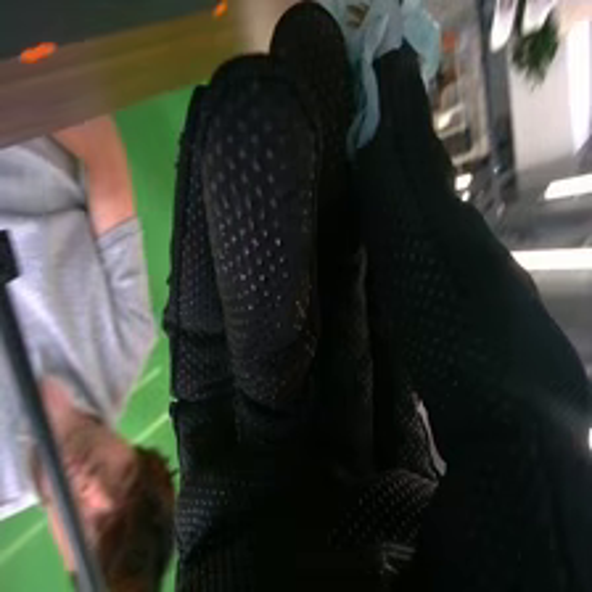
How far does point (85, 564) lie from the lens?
1.200 ft

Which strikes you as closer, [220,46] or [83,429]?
[220,46]

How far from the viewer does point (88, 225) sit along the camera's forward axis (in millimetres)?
640

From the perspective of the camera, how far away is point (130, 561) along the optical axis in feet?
1.883

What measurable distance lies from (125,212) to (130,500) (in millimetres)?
354

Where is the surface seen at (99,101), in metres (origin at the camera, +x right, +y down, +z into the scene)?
(-0.219, -0.119, 0.325)

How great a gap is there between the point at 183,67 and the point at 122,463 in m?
0.495

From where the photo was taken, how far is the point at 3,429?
593 millimetres

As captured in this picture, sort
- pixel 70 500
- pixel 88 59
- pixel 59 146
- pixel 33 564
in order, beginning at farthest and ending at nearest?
pixel 33 564
pixel 59 146
pixel 70 500
pixel 88 59

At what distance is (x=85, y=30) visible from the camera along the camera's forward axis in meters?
0.234

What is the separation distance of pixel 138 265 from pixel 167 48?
0.476m

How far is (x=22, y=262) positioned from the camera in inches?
22.33

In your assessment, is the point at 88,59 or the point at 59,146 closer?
the point at 88,59

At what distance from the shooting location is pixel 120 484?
605 millimetres

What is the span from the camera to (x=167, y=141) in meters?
1.137

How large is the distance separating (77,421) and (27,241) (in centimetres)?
22.8

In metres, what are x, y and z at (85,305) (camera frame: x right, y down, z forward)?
(-0.461, 0.014, 0.640)
